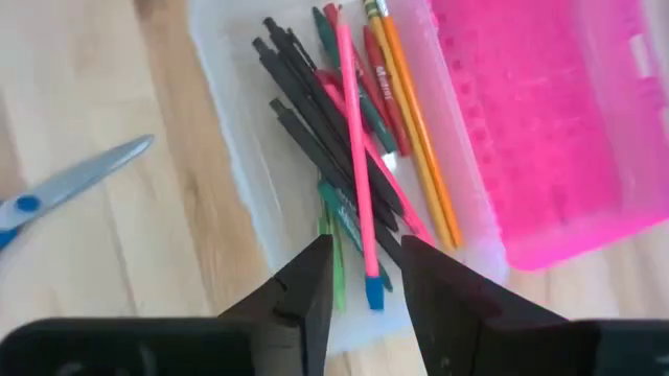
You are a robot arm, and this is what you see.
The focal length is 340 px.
the scissors lateral side vs the fingertips	Left
Image-frame vertical shift to point the gripper at the green pen at (328, 38)	Up
fingertip approach offset of the pink pen at (412, 219)	10.3 centimetres
the scissors ahead of fingertips along the gripper's pointing direction	8.8 centimetres
side shift to align with the green pen at (328, 38)	Left 1.6 centimetres
sideways alignment to the pink pen at (412, 219)	Right 3.8 centimetres
gripper advance to level with the green pen at (328, 38)	14.1 centimetres
